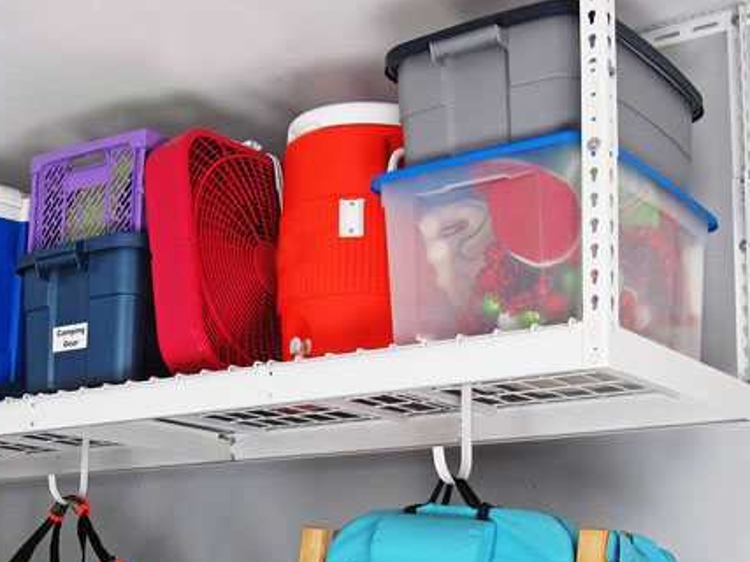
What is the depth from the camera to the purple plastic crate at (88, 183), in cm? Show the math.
Edge pixels: (30, 165), (164, 140)
True span parallel to the image plane ≈ 26.0 cm
Span in pixels = √((164 - 30)² + (165 - 140)²) = 136 px
Focal length ≈ 1140 px
Depth = focal length · true span / span in pixels = 1140 · 26.0 / 136 = 217.9 cm
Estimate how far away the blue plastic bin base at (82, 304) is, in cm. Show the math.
Edge pixels: (80, 240), (98, 387)
True span parallel to the image plane ≈ 27.3 cm
Span in pixels = √((98 - 80)² + (387 - 240)²) = 148 px
Depth = focal length · true span / span in pixels = 1140 · 27.3 / 148 = 210.3 cm
